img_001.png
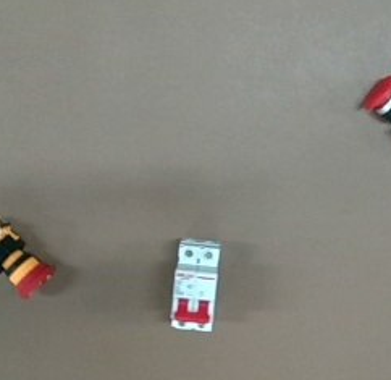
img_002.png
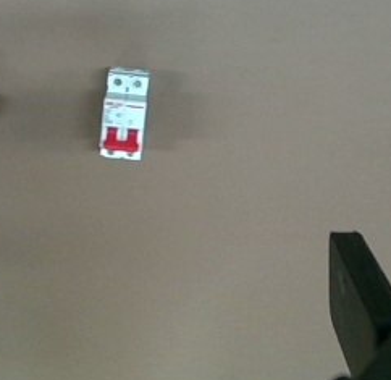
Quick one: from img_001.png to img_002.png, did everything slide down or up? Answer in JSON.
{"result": "up"}
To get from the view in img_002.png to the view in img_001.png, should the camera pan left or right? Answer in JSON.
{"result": "left"}
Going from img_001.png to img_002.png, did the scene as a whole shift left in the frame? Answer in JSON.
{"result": "yes"}
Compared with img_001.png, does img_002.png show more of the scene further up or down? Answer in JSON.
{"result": "down"}
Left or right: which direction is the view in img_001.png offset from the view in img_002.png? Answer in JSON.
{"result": "left"}
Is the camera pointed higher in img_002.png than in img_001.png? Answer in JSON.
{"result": "no"}
